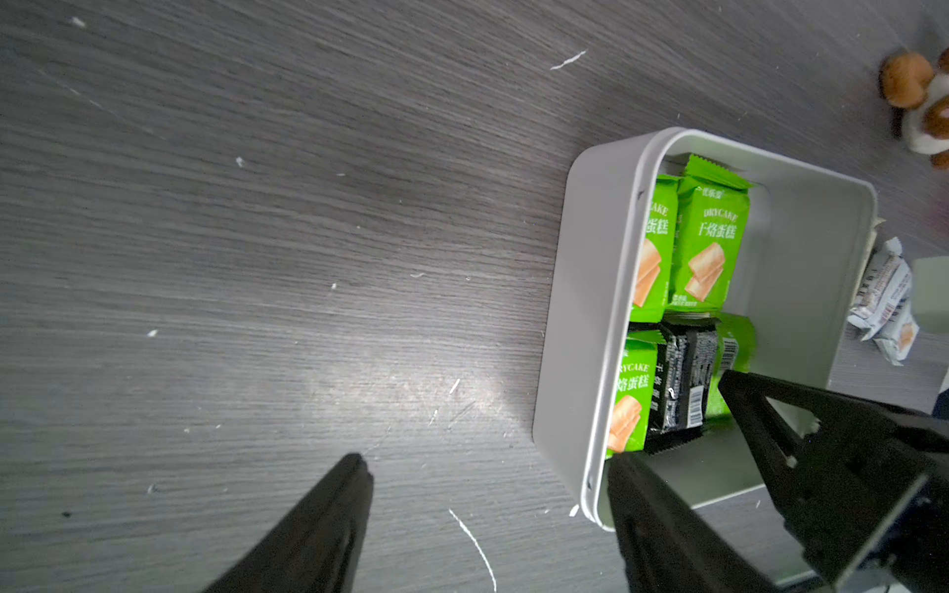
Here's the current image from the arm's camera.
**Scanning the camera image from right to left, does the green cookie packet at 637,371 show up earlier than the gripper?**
Yes

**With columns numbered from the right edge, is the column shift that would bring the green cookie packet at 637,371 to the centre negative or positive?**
Positive

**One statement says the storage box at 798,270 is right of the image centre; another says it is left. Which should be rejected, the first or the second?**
The second

